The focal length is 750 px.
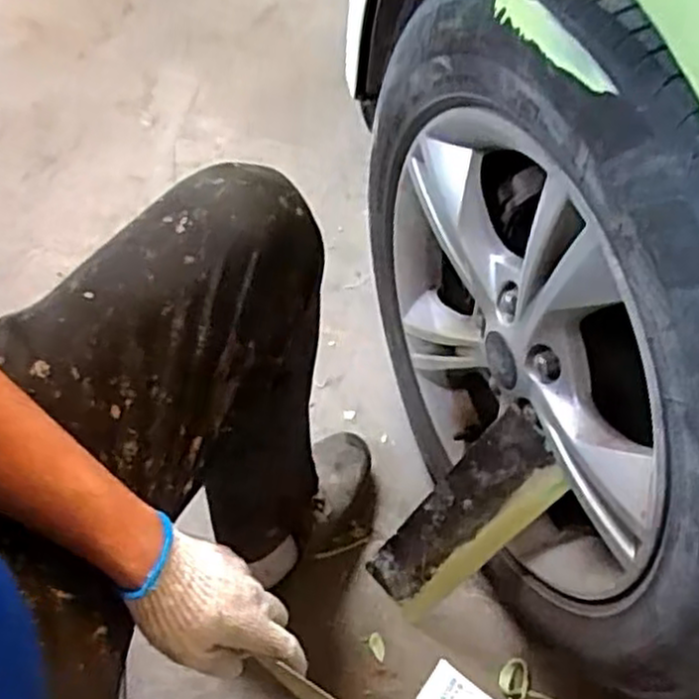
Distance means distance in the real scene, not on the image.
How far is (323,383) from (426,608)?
1.072ft

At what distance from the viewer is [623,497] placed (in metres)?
0.549

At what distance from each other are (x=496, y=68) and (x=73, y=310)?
1.105 ft

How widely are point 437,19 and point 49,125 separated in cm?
82.2

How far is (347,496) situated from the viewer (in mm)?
871

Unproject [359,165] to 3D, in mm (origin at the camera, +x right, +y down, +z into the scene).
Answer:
(14, -297, 1243)

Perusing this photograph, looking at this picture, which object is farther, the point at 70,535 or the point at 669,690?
the point at 669,690

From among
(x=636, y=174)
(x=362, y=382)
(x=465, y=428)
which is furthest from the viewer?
(x=362, y=382)

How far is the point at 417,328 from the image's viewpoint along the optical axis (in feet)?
2.835

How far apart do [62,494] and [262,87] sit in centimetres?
108.7

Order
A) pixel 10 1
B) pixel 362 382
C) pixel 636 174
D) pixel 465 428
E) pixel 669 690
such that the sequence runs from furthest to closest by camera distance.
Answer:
pixel 10 1 → pixel 362 382 → pixel 465 428 → pixel 669 690 → pixel 636 174

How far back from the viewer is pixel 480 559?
0.780 m

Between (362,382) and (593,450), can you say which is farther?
(362,382)

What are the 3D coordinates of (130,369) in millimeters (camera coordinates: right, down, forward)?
(-152, 14, 512)

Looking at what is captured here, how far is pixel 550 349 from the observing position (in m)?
0.632

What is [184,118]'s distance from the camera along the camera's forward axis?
1.206m

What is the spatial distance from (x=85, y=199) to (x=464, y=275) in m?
0.690

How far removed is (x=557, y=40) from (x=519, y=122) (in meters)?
0.067

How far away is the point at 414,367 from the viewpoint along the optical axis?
90.2 cm

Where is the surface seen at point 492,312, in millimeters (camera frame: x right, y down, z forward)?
(130, -32, 697)

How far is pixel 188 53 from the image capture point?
1.411 m

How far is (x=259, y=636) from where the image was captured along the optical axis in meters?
0.510

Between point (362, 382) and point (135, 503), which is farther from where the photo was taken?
point (362, 382)
